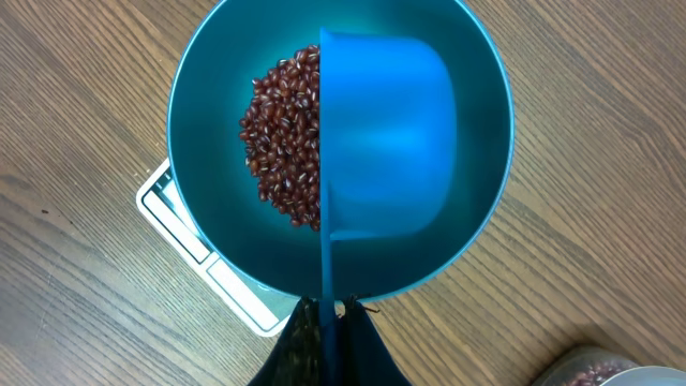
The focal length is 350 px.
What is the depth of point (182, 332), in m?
0.289
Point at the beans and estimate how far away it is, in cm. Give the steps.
Position in the image: (285, 128)
Opposite edges: (279, 61), (280, 213)
Size in pixels = √((280 − 279)² + (213 − 61)²) = 152 px
Physical size ≈ 9.7 cm
Depth = focal length × physical size ÷ size in pixels = 350 × 9.7 ÷ 152 = 22.3 cm
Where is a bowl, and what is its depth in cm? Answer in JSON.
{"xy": [214, 87], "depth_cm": 19.7}
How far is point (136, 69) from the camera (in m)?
0.272
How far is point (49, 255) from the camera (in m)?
0.288
